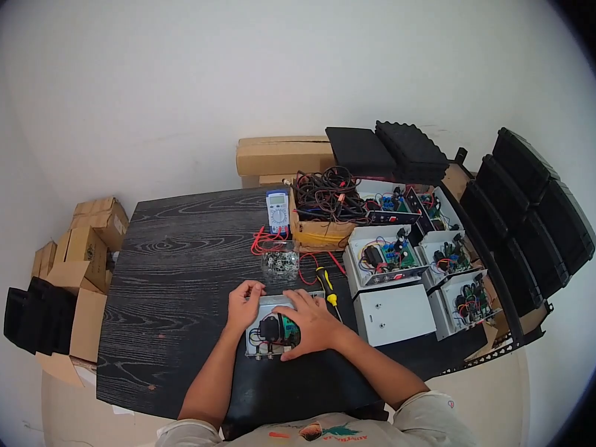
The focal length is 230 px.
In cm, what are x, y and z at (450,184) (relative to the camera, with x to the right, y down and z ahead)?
(69.1, -17.3, 85.2)

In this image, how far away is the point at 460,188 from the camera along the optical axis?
834 mm

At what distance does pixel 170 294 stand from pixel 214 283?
5.35 inches

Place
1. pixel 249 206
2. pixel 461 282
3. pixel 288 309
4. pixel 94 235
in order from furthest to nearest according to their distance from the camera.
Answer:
pixel 94 235, pixel 249 206, pixel 461 282, pixel 288 309

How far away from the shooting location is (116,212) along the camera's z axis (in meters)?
1.148

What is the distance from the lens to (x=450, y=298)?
1.673 ft

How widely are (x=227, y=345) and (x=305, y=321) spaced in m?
0.182

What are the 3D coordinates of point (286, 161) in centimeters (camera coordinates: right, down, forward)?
(-5.1, -28.4, 102.0)

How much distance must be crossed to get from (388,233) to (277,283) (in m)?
0.347

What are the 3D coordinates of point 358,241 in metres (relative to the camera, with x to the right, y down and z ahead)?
(0.166, 0.049, 0.614)

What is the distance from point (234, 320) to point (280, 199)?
1.258 ft

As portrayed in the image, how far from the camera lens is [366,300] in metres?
0.527

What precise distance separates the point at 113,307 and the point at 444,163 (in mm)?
1181

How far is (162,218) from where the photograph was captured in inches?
28.76

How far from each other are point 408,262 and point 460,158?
77.7 cm

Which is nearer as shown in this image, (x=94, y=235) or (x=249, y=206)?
(x=249, y=206)

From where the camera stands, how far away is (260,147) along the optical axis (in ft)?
3.397

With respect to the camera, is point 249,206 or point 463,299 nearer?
point 463,299

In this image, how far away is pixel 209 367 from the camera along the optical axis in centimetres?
39.5

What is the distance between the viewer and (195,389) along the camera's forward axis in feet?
1.132

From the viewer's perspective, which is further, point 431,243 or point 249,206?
point 249,206

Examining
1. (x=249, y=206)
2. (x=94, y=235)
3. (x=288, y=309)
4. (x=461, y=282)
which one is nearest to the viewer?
(x=288, y=309)

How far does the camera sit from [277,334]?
1.658 feet
